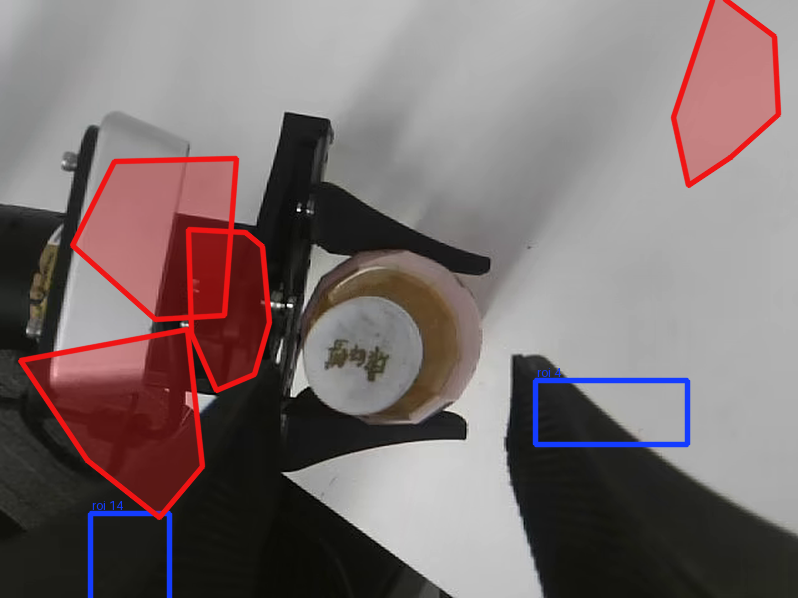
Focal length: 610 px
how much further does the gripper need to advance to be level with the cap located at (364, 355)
38 millimetres.
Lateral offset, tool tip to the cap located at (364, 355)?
8 millimetres to the left.
